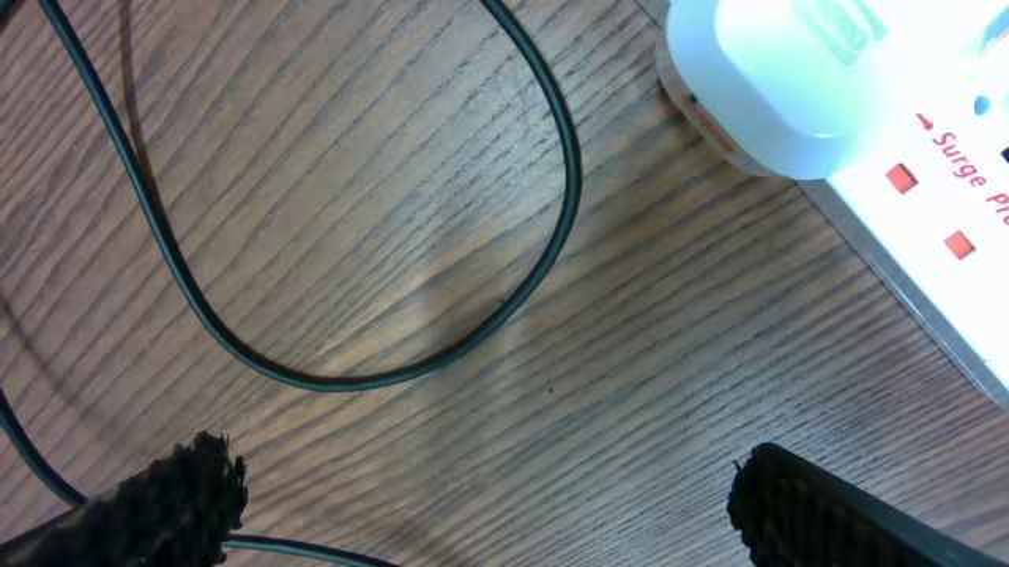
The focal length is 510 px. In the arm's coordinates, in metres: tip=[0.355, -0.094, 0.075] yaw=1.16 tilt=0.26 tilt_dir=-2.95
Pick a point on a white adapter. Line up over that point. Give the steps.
White adapter: pixel (842, 95)
Going straight down, the gripper lands at: (537, 331)
Gap right in the picture ≈ 0.061 m
Gap up in the picture ≈ 0.068 m
Picture right, in the arm's axes = (cos(yaw), sin(yaw)) = (cos(1.16), sin(1.16)) = (0.399, 0.917)
Picture up, in the arm's axes = (-sin(yaw), cos(yaw)) = (-0.917, 0.399)
Move = gap right × picture right + gap up × picture up = 0.061 × (0.399, 0.917) + 0.068 × (-0.917, 0.399) = (-0.038, 0.083) m
Goal = tip + move = (0.355, -0.094) + (-0.038, 0.083) = (0.317, -0.011) m
Length of the move = √((-0.038)² + 0.083²) = 0.091 m
Lined up already (within 0.02 m)? 0.091 ≥ 0.02, so no
